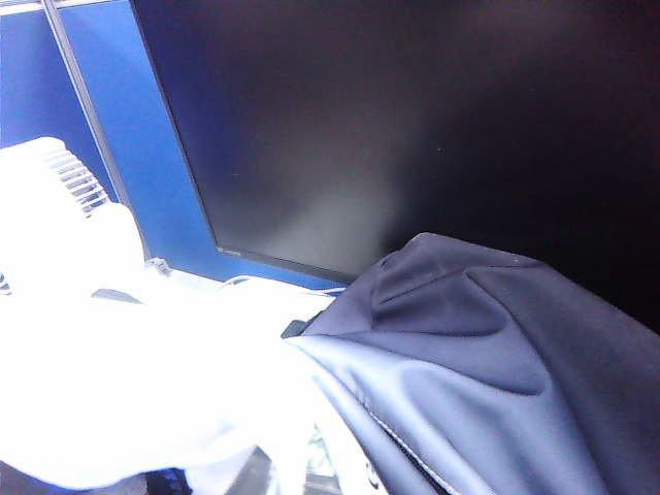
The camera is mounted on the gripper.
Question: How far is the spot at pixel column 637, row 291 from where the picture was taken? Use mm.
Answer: 301

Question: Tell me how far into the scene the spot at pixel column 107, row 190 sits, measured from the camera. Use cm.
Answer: 81.9

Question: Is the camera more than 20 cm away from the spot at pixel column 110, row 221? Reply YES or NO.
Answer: YES

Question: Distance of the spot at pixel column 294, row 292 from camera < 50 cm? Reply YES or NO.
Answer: NO

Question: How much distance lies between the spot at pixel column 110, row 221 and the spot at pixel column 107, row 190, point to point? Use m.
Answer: 0.293

